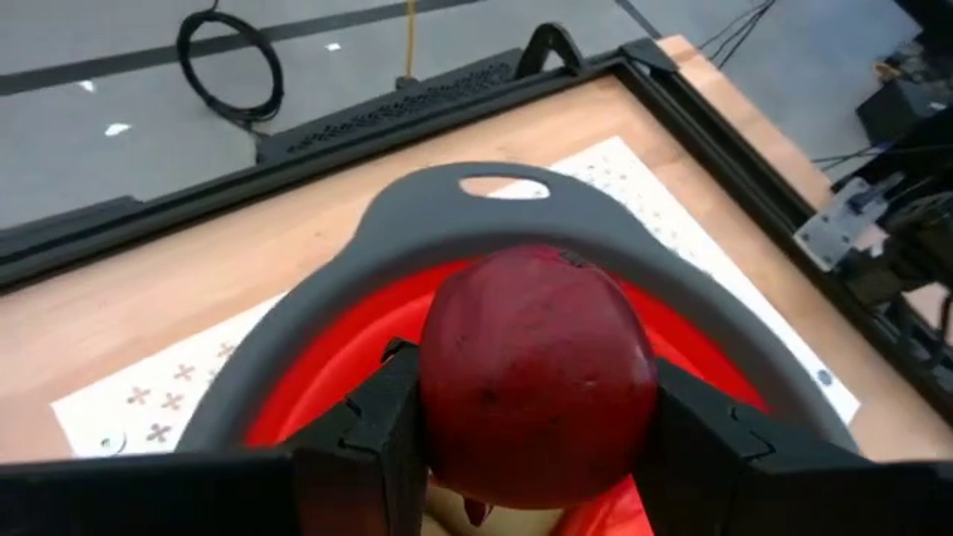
<question>depth of the dark red fruit at pixel (538,369)
[inches] A rough figure will do. Number only.</question>
<answer>3</answer>
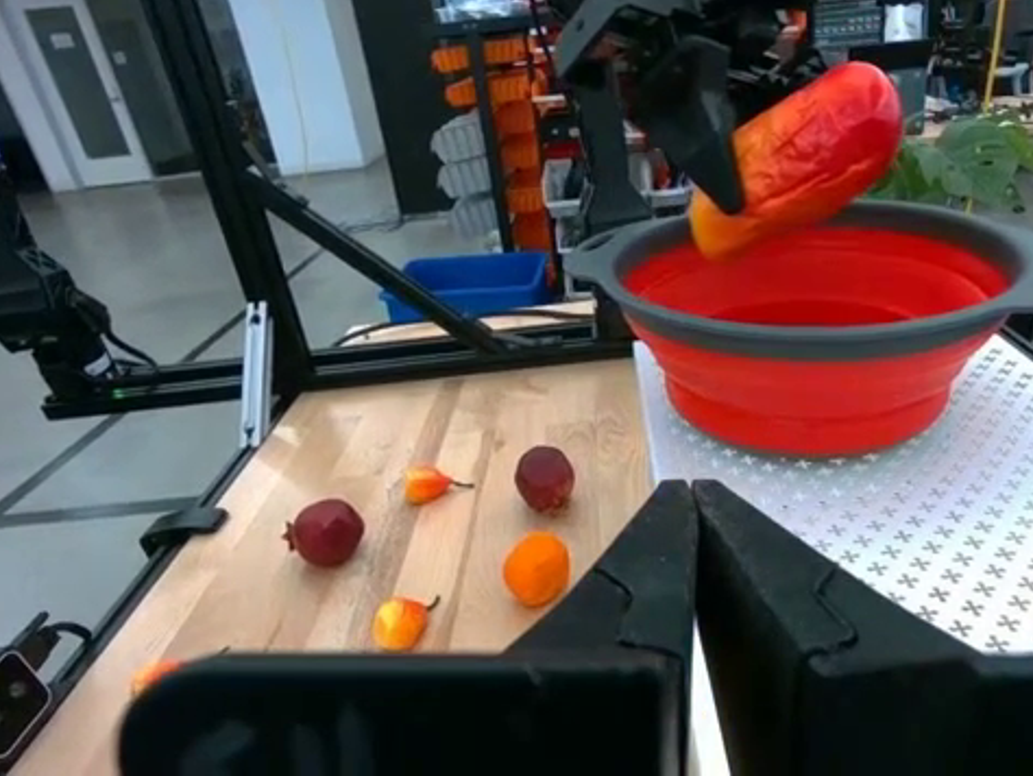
<question>depth of the dark red fruit at pixel (325,528)
[inches] A rough figure will do. Number only.</question>
<answer>19</answer>
